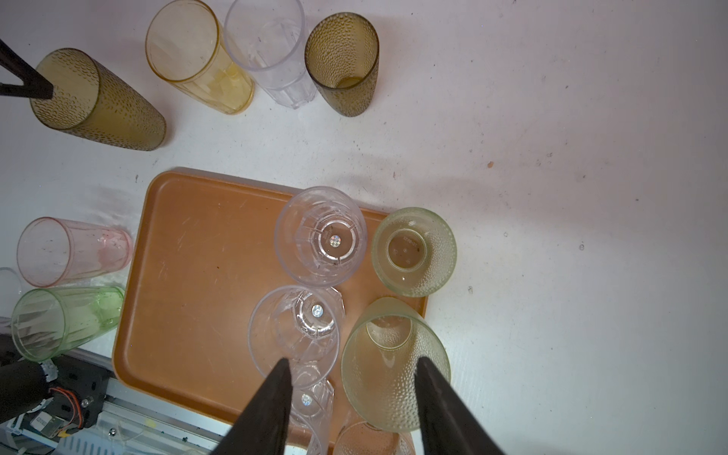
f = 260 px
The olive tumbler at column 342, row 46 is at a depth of 27.9 centimeters.
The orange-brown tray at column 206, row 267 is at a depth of 33.3 centimeters.
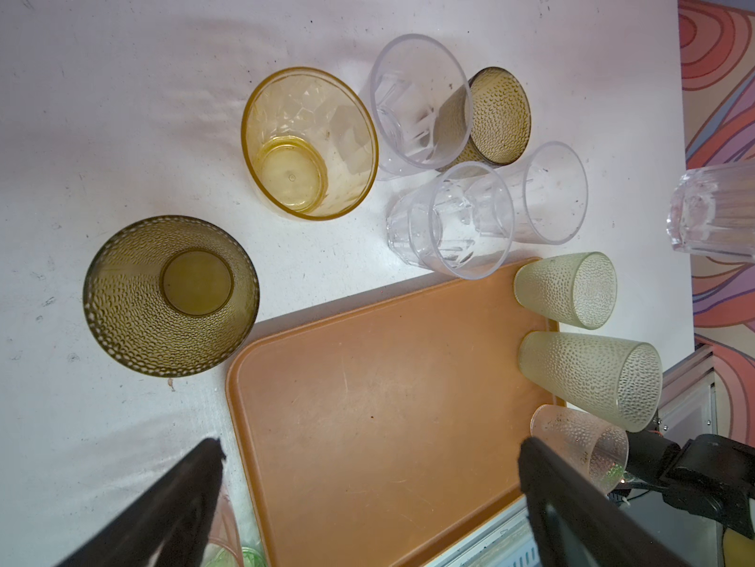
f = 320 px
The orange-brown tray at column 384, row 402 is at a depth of 31.6 centimeters.
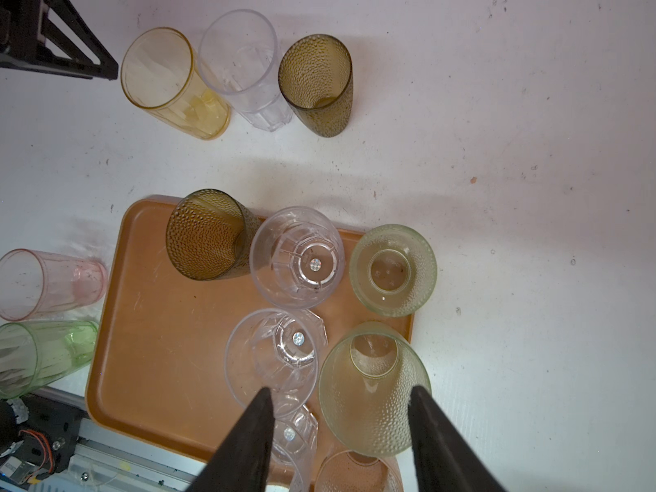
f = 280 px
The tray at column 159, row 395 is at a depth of 33.8 centimeters.
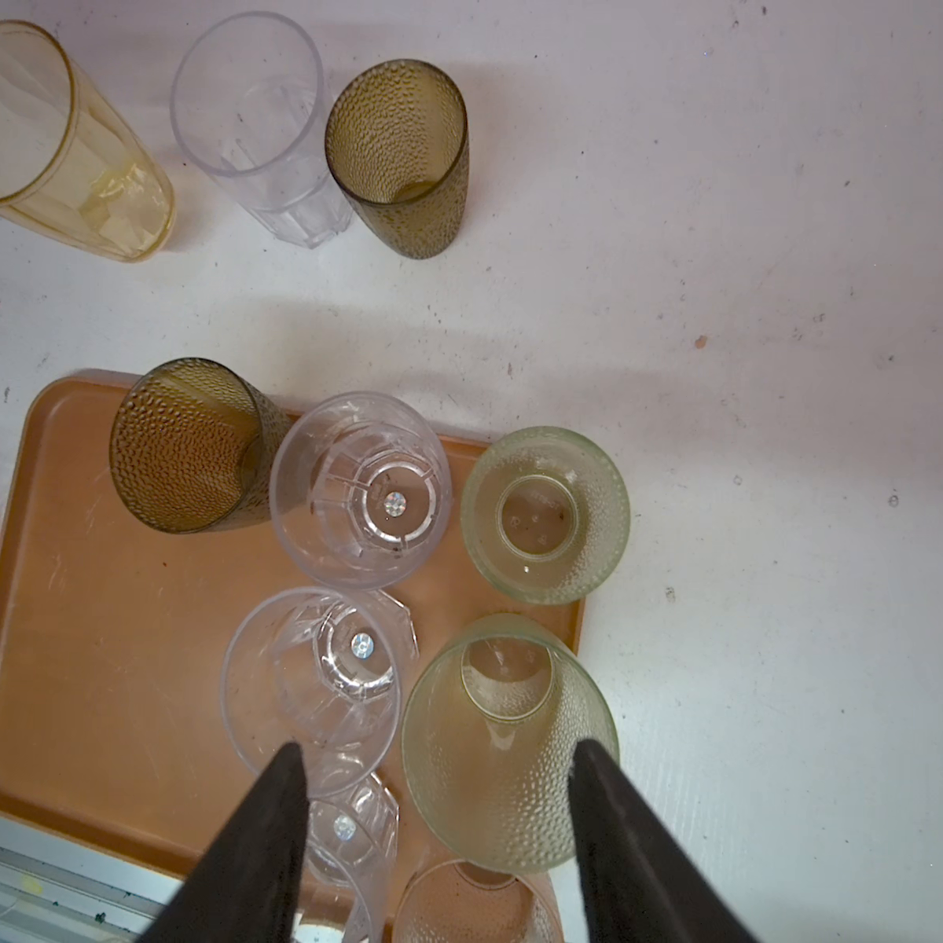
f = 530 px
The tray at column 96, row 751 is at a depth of 34.1 centimeters.
